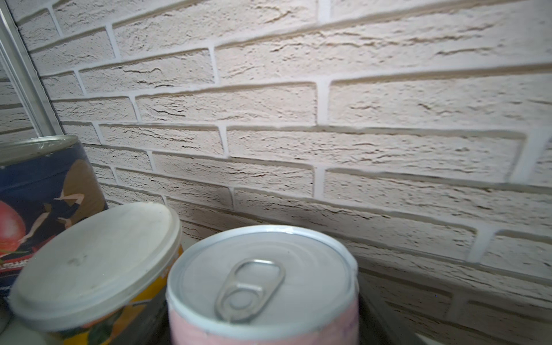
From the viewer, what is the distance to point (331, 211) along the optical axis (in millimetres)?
261

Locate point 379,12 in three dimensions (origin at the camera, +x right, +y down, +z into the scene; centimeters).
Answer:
(10.0, -12.6, 16.8)

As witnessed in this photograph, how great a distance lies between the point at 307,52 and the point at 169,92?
213 millimetres

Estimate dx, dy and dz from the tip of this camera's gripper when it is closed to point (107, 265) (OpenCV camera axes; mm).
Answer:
(-66, -11, -11)

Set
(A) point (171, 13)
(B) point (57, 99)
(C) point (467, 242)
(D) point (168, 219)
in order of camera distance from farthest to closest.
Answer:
1. (B) point (57, 99)
2. (A) point (171, 13)
3. (C) point (467, 242)
4. (D) point (168, 219)

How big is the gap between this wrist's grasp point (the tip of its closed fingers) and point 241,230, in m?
0.027

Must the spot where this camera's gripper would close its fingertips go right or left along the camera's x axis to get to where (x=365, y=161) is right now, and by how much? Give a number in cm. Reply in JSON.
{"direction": "right", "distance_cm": 11.6}

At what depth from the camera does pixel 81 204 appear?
0.144m

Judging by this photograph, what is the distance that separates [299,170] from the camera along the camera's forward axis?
25.8 centimetres

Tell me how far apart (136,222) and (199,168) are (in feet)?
0.766

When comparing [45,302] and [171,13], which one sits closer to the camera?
[45,302]

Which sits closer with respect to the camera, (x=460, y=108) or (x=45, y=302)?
(x=45, y=302)

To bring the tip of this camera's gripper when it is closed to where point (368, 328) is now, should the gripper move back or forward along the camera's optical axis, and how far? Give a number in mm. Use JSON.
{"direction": "back", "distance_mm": 20}

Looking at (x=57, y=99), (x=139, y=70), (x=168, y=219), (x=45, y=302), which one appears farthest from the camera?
(x=57, y=99)

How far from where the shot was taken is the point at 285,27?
0.657 ft

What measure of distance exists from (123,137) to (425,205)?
1.642ft

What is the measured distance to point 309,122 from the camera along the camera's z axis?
0.749ft

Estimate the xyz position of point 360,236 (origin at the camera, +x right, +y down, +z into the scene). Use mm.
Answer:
(128, 86, 258)

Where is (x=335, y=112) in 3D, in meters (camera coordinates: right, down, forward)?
(0.078, -0.057, 0.213)

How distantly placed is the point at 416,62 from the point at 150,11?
315 millimetres

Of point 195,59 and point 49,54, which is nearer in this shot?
point 195,59

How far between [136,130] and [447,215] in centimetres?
47.6

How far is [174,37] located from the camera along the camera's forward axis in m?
0.256

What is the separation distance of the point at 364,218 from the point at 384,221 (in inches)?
0.85

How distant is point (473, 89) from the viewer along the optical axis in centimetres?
16.3

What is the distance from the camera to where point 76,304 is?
0.073m

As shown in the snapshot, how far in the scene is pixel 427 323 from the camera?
0.060 m
